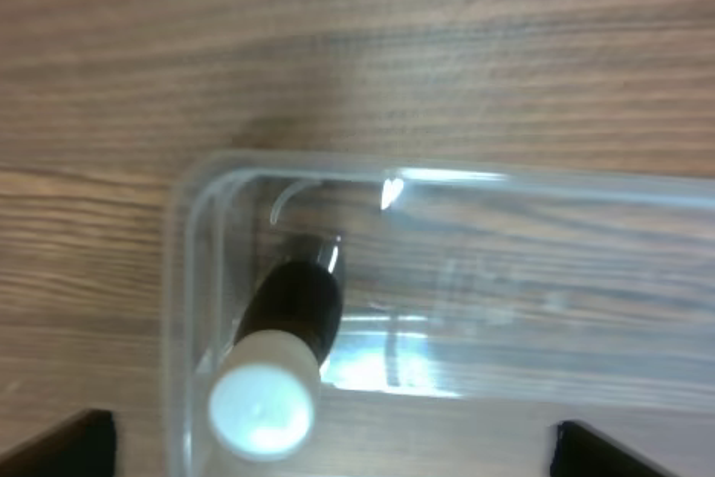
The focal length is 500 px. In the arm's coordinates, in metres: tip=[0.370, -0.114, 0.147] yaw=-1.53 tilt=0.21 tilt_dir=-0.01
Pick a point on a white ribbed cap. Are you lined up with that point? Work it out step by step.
White ribbed cap: pixel (266, 384)
Spot straight below the gripper: (327, 257)
Gap right in the picture ≈ -0.016 m
Gap up in the picture ≈ -0.005 m
Picture right, in the arm's axes = (cos(yaw), sin(yaw)) = (cos(-1.53), sin(-1.53)) = (0.041, -0.999)
Picture up, in the arm's axes = (-sin(yaw), cos(yaw)) = (0.999, 0.041)
Move = gap right × picture right + gap up × picture up = -0.016 × (0.041, -0.999) + (-0.005) × (0.999, 0.041) = (-0.006, 0.016) m
New position = tip + move = (0.370, -0.114) + (-0.006, 0.016) = (0.364, -0.098) m
Length of the move = √((-0.006)² + 0.016²) = 0.017 m
Lined up (within 0.02 m)? 0.017 < 0.02, so yes
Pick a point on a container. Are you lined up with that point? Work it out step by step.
Container: pixel (596, 298)
Spot straight below the gripper: (327, 257)
Gap right in the picture ≈ 0.134 m
Gap up in the picture ≈ -0.020 m
Picture right, in the arm's axes = (cos(yaw), sin(yaw)) = (cos(-1.53), sin(-1.53)) = (0.041, -0.999)
Picture up, in the arm's axes = (-sin(yaw), cos(yaw)) = (0.999, 0.041)
Move = gap right × picture right + gap up × picture up = 0.134 × (0.041, -0.999) + (-0.020) × (0.999, 0.041) = (-0.014, -0.135) m
New position = tip + move = (0.370, -0.114) + (-0.014, -0.135) = (0.356, -0.249) m
Length of the move = √((-0.014)² + (-0.135)²) = 0.136 m
Lined up (within 0.02 m)? 0.136 ≥ 0.02, so no
